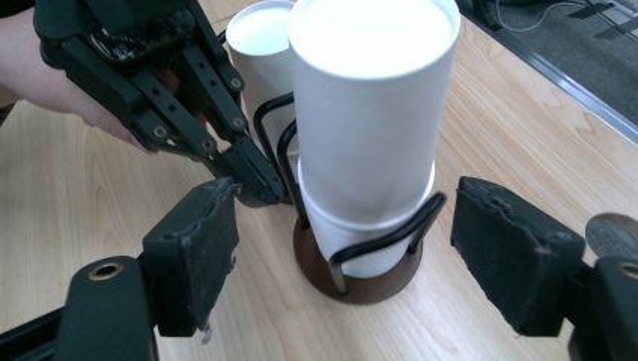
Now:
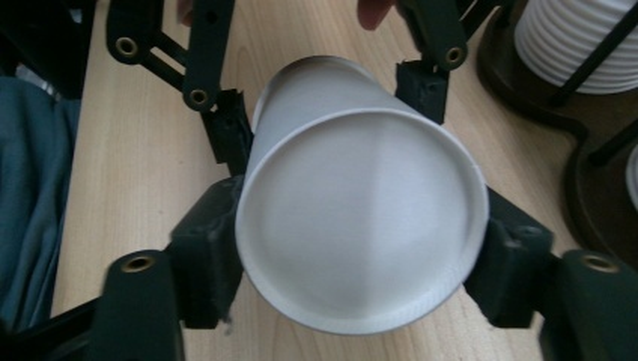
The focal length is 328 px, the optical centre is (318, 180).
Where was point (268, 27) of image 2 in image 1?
[117, 168]
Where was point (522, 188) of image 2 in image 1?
[274, 248]
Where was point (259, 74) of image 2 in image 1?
[112, 205]
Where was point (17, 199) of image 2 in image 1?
out of view
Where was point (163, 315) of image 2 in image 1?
on the gripper
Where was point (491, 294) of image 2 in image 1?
on the gripper
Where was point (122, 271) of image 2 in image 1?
on the gripper
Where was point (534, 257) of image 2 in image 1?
on the gripper
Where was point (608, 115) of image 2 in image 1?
hidden
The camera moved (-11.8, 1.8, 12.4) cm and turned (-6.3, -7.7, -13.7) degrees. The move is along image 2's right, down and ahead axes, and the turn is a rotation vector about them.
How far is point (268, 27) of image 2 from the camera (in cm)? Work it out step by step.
Match in image 1: (117, 168)
Lens distortion: small
Without the rotation = (117, 168) rotated by (6.3, 7.7, 13.7) degrees = (182, 94)
Disparity in x = 182 - 268 = -86 px
Pixels from centre = 182 - 318 = -136 px
Depth = (focal length · move right - pixels from centre · move ahead) / disparity = (328 · (-11.8) - (-136) · 12.4) / (-86) = (-3870.4 - (-1686.4)) / (-86) = -2184 / (-86) = 25.4 cm
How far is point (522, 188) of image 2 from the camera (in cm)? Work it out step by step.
Match in image 1: (274, 248)
Lens distortion: small
Without the rotation = (274, 248) rotated by (6.3, 7.7, 13.7) degrees = (308, 204)
Disparity in x = 308 - 522 = -214 px
Pixels from centre = 308 - 318 = -10 px
Depth = (focal length · move right - pixels from centre · move ahead) / disparity = (328 · (-11.8) - (-10) · 12.4) / (-214) = (-3870.4 - (-124)) / (-214) = -3746.4 / (-214) = 17.5 cm
